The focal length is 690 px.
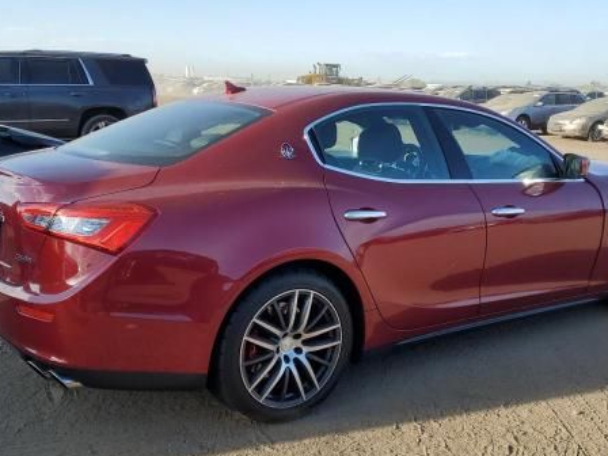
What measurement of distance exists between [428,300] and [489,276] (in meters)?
0.47

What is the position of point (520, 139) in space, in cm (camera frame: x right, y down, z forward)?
(139, -57, 436)

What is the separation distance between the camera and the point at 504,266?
13.2 feet

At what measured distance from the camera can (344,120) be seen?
3.68 metres

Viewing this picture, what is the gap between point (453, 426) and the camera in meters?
3.34

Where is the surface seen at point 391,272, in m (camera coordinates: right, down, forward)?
(0.45, 0.23, 3.54)

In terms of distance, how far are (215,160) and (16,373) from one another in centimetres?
170

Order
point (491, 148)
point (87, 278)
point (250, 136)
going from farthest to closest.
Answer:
point (491, 148), point (250, 136), point (87, 278)

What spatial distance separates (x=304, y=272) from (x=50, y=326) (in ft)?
3.73

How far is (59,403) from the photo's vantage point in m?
3.49

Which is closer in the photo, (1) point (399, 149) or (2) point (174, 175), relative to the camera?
(2) point (174, 175)

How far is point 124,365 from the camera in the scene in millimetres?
2946

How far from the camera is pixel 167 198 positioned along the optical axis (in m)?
2.98

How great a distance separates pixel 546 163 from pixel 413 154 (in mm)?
1106

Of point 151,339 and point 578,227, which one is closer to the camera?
point 151,339

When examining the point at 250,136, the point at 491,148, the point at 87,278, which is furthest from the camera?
the point at 491,148

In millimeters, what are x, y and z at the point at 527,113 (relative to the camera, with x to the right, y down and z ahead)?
(7862, -4039, 23948)

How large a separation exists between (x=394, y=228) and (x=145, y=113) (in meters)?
1.77

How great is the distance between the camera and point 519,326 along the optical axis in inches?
184

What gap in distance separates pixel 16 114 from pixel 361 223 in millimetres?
9910

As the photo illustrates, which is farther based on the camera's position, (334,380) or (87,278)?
(334,380)

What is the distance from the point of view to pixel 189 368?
9.97 ft

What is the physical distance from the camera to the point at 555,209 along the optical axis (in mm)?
4236
